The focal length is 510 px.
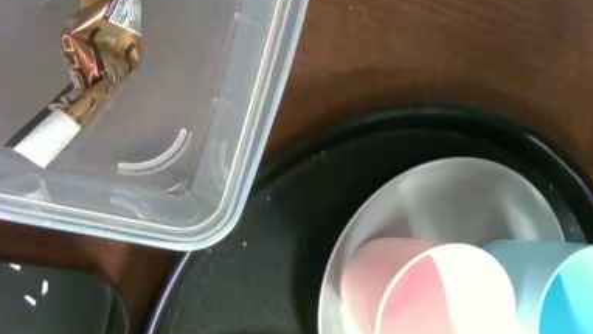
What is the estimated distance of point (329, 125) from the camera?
0.960 ft

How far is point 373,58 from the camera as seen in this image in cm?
31.6

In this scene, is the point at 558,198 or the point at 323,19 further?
the point at 558,198

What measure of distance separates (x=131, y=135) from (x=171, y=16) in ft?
0.218

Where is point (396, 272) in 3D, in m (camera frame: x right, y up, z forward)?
(0.049, -0.052, 0.242)

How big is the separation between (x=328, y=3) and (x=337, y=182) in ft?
0.349

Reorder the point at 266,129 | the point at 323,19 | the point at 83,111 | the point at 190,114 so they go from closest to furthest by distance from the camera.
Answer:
1. the point at 266,129
2. the point at 83,111
3. the point at 190,114
4. the point at 323,19

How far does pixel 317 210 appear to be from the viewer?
0.305 meters

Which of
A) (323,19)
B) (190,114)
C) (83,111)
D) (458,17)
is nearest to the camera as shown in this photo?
(83,111)

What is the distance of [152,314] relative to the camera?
267mm

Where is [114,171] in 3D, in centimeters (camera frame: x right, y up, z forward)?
(-9.3, -0.3, 27.5)

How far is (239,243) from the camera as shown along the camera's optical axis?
0.960ft

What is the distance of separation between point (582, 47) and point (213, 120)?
27.6 centimetres

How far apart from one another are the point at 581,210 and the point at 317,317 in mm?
213

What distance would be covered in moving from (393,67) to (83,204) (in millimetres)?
205

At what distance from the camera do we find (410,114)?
1.010 feet

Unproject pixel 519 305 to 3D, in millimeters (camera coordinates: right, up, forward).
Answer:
(122, -76, 260)

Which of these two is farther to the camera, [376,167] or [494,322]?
[376,167]

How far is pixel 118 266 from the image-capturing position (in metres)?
0.279

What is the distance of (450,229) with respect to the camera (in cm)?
32.7

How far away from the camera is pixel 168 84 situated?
28.1 centimetres

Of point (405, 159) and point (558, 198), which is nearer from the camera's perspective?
point (405, 159)

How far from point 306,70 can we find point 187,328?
0.536 feet
